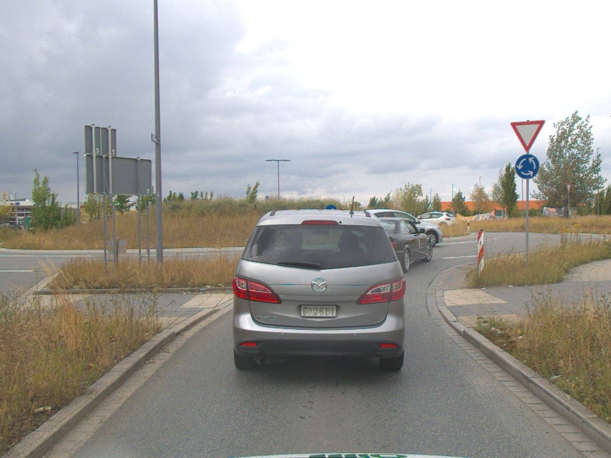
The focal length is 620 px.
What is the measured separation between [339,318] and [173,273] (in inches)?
307

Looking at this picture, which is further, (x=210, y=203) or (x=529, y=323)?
(x=210, y=203)

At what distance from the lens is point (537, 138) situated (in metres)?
14.8

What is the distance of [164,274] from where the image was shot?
13008mm

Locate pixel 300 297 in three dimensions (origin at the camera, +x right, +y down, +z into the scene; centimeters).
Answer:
(-4, 59, 565)

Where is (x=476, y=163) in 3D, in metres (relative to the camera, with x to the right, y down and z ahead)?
(4.25, -1.55, 15.20)

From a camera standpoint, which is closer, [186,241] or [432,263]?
[432,263]

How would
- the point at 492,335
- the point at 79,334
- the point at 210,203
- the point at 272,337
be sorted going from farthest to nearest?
1. the point at 210,203
2. the point at 492,335
3. the point at 79,334
4. the point at 272,337

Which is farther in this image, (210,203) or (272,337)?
(210,203)

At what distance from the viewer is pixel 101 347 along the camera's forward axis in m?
5.82

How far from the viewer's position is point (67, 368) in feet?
16.6

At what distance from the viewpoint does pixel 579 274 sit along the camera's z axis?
45.5ft

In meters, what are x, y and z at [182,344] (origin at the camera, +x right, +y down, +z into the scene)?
(-1.52, 1.36, 7.69)

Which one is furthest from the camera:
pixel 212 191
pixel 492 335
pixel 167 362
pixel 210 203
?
pixel 212 191

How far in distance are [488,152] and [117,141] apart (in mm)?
9186

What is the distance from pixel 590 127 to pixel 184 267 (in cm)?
5617

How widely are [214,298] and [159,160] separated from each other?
159 inches

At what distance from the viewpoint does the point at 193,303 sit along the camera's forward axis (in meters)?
11.0

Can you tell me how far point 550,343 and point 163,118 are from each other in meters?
10.6

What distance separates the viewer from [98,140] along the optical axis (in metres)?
14.8

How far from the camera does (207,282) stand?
1293 centimetres

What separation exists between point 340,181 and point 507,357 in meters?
20.2

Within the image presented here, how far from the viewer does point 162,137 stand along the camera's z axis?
14.3 meters
